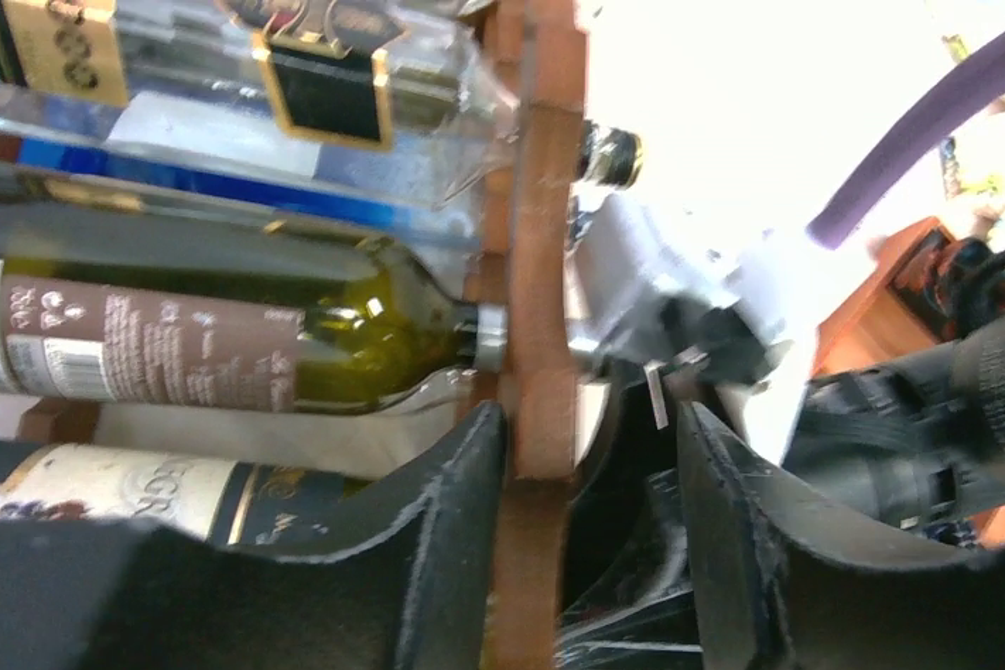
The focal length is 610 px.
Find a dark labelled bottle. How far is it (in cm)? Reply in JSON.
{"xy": [150, 307], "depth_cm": 18.5}
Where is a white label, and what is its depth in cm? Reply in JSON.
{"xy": [84, 481], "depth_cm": 17.3}
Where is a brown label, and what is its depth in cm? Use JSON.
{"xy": [108, 342], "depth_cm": 18.2}
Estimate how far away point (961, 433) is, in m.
0.176
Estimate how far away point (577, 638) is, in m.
0.205
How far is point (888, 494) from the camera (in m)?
0.183
